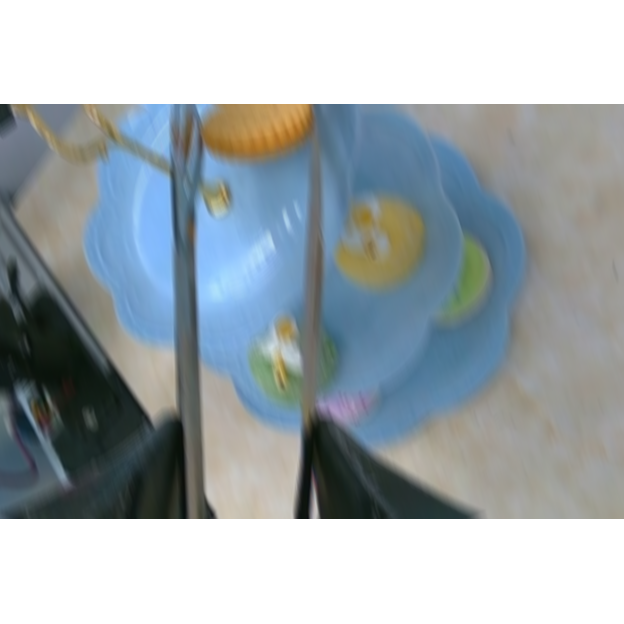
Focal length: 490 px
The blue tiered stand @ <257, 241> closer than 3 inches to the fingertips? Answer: No.
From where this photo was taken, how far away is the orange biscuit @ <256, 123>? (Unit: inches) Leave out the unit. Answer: 7.3
